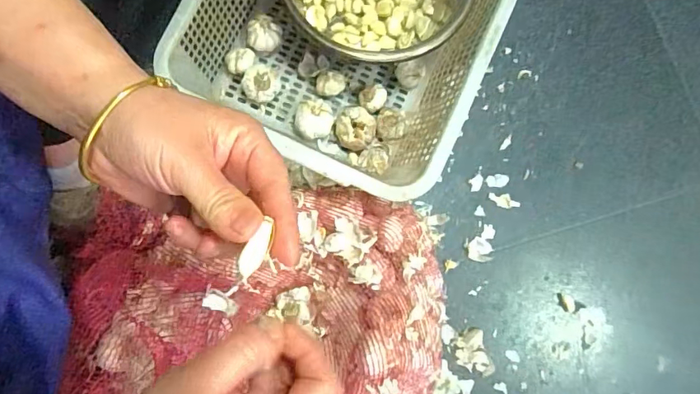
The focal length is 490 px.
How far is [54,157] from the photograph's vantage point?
52.1cm

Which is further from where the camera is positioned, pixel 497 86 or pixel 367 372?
pixel 497 86

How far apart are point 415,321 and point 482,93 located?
0.366 m

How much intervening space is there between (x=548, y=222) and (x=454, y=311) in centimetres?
18.7

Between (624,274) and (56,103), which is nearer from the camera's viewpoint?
(56,103)

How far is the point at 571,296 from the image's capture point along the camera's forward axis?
2.355 ft

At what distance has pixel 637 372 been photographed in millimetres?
713

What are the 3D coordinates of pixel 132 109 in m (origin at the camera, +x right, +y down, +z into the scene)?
(-0.113, -0.045, 0.238)

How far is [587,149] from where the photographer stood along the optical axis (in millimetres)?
748

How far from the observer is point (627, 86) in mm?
772

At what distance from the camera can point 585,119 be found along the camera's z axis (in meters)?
0.757

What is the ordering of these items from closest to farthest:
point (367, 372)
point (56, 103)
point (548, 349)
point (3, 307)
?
point (56, 103), point (3, 307), point (367, 372), point (548, 349)

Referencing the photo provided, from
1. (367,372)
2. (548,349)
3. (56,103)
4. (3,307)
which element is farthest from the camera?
(548,349)

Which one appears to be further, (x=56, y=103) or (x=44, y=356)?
(x=44, y=356)

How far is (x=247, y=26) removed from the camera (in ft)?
2.275

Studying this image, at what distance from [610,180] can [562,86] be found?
156 millimetres

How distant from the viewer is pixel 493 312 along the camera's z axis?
2.314 feet

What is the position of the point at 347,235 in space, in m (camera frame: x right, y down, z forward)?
(-0.005, 0.045, 0.583)

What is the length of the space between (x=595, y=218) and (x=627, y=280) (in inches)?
3.70

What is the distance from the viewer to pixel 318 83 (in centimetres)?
70.0

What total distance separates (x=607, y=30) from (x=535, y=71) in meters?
0.138

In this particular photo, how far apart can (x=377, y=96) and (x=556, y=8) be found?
0.332m

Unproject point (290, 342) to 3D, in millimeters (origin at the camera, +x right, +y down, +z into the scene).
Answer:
(-33, 77, 262)
